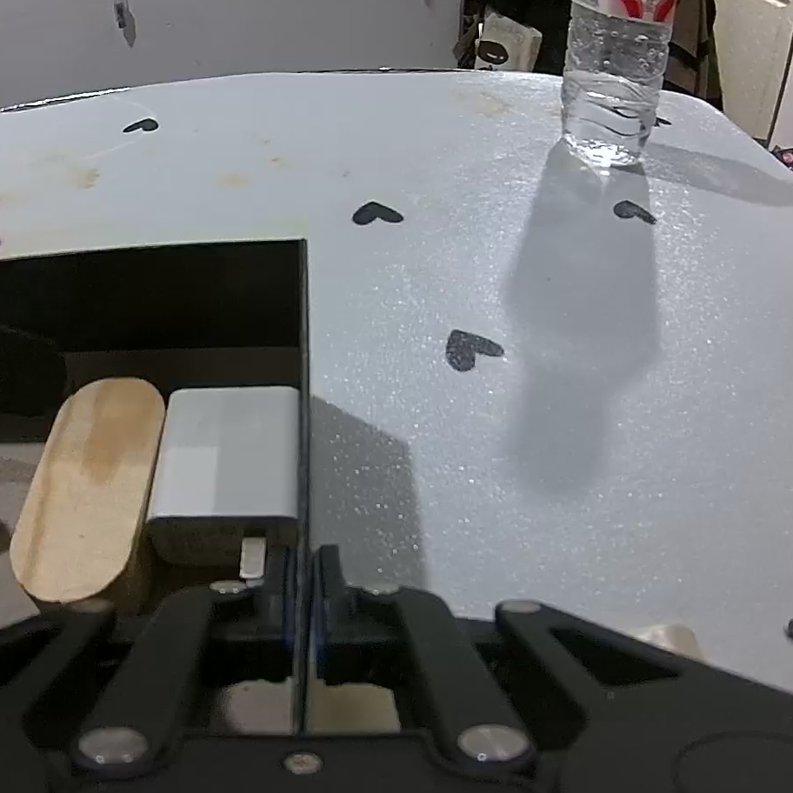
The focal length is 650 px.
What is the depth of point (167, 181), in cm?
38.3
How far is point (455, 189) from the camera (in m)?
0.36
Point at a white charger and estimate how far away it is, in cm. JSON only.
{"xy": [224, 488], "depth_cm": 18.2}
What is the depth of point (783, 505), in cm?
19.6
